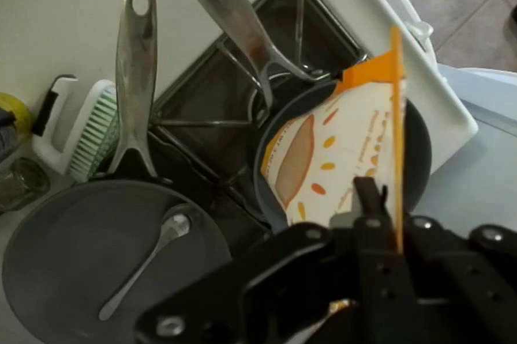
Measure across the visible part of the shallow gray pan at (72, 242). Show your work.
Real span ≈ 19.0 cm
Edge pixels: (35, 335), (173, 190)
Span in the image = √((173 - 35)² + (335 - 190)²) = 200 px
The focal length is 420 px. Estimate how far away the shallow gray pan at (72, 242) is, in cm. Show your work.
Distance from the camera = focal length × real span / span in the image = 420 × 19.0 / 200 = 39.9 cm
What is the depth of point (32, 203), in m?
0.434
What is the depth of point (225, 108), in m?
0.458
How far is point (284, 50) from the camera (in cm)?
44.9
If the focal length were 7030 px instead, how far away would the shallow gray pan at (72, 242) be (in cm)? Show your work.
Distance from the camera = focal length × real span / span in the image = 7030 × 19.0 / 200 = 667.9 cm
